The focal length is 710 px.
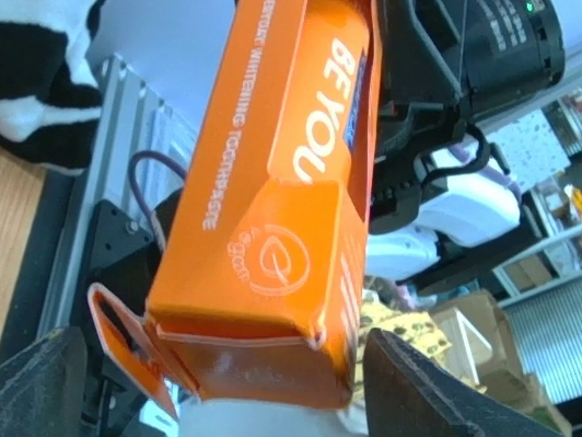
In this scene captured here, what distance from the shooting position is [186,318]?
0.120 meters

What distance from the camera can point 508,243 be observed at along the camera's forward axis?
1.977 feet

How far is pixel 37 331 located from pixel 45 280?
0.044m

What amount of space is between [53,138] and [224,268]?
0.446m

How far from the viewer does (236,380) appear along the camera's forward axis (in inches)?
5.20

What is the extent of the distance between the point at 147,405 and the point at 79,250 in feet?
0.426

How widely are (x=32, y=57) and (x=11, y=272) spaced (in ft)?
0.482

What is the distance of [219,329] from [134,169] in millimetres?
511

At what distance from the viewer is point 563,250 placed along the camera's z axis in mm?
4462

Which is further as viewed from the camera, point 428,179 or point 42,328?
point 42,328

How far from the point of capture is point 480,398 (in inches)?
4.26

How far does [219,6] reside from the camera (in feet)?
2.347

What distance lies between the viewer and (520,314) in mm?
4527

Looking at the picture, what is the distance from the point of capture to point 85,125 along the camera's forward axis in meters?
0.539

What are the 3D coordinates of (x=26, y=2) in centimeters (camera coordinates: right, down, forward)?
(-16.9, -13.7, 44.6)

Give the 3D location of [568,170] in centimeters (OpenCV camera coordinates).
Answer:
(167.6, -28.6, 451.8)

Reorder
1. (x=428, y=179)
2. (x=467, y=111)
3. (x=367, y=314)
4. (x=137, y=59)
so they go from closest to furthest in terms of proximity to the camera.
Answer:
(x=467, y=111)
(x=428, y=179)
(x=137, y=59)
(x=367, y=314)

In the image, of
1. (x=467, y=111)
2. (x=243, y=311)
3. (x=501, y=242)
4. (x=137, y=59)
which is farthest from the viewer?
(x=137, y=59)

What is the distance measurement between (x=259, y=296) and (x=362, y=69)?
77 mm

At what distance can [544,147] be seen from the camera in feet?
8.675

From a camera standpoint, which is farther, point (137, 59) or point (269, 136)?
point (137, 59)

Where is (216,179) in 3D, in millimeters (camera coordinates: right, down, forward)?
(-15, -7, 137)
